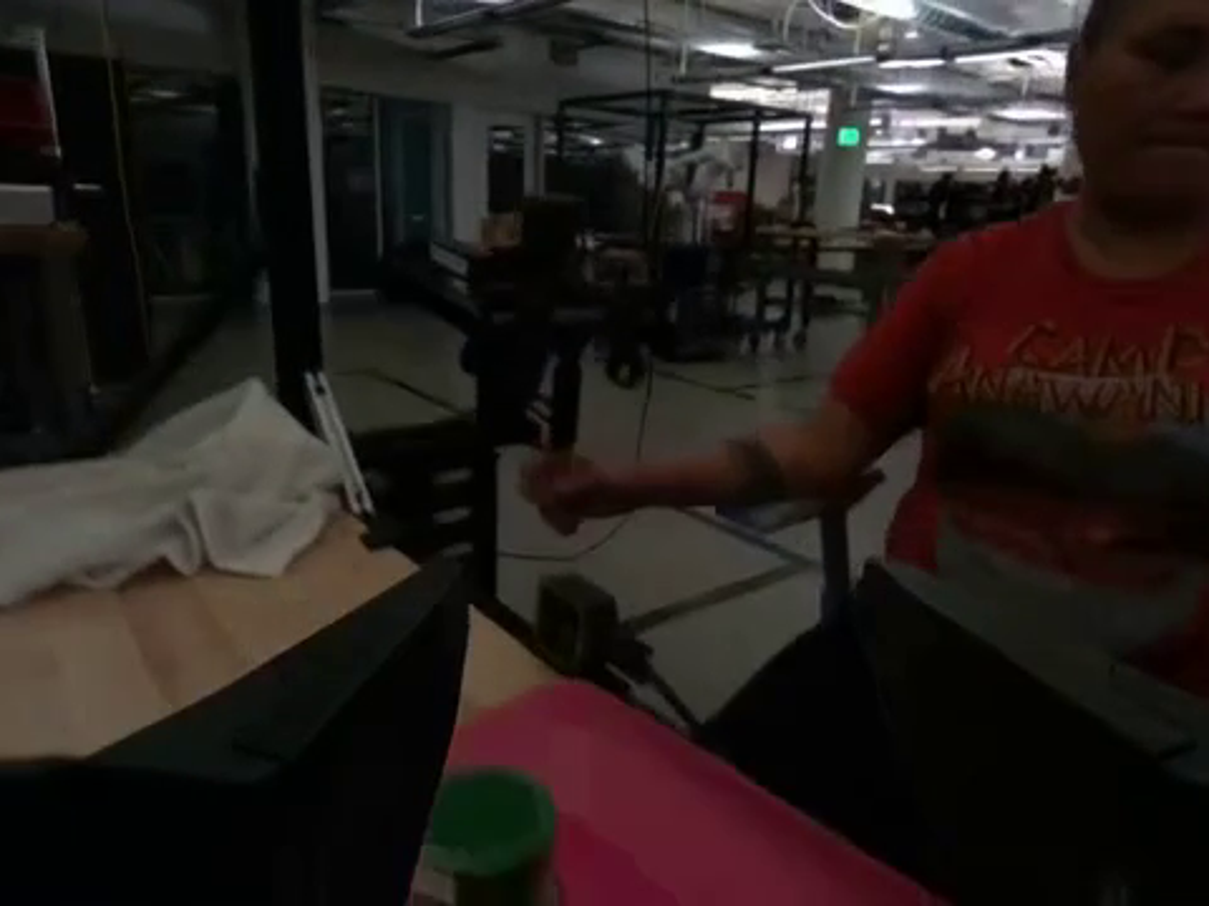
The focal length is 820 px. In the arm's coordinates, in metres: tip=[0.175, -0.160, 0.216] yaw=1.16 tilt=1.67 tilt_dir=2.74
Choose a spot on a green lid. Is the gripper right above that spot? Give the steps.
Green lid: pixel (489, 834)
Spot straight below the gripper: below the picture
Offset right in the picture: about -0.037 m
Offset up in the picture: about 0.104 m
Picture right, in the arm's axes = (cos(yaw), sin(yaw)) = (cos(1.16), sin(1.16)) = (0.399, 0.917)
Picture up, in the arm's axes = (-sin(yaw), cos(yaw)) = (-0.917, 0.399)
Move = offset right * picture right + offset up * picture up = -0.037 * (0.399, 0.917) + 0.104 * (-0.917, 0.399) = (-0.110, 0.008) m
New position = tip + move = (0.175, -0.160) + (-0.110, 0.008) = (0.065, -0.152) m
Length of the move = sqrt((-0.110)^2 + 0.008^2) = 0.110 m
Lined up (within 0.02 m)? 0.110 >= 0.02, so no
